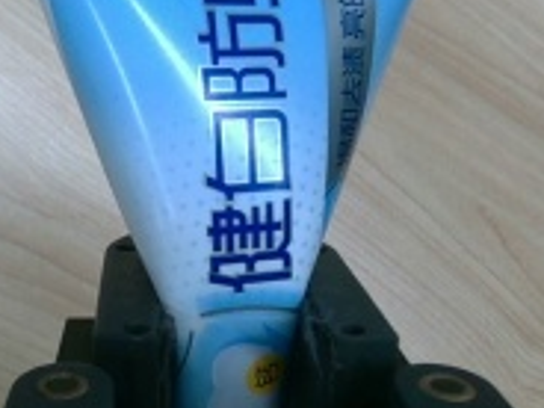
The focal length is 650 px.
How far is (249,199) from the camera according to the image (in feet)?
0.254

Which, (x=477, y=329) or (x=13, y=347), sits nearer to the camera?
(x=13, y=347)

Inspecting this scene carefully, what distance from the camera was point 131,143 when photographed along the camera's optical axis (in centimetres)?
7.4

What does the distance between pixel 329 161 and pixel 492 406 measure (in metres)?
0.033

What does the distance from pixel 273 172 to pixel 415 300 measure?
0.185m

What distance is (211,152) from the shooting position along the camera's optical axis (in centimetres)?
7.5

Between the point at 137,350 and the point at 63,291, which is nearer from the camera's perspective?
the point at 137,350

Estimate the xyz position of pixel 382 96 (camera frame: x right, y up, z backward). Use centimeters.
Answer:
(4.0, 4.0, -25.6)

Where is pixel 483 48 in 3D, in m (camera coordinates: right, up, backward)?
(0.080, 0.060, -0.272)

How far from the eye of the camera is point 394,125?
10.09 inches

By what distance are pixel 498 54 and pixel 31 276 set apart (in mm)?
198

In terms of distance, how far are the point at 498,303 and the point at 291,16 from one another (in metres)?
0.211

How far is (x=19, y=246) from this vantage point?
0.683ft

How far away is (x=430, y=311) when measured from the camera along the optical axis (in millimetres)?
251

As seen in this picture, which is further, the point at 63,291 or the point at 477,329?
the point at 477,329

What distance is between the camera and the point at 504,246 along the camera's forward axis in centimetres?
26.4

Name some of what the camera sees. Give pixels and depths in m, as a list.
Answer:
- tube (229, 81): 0.074 m

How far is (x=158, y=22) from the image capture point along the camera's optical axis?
0.232 ft
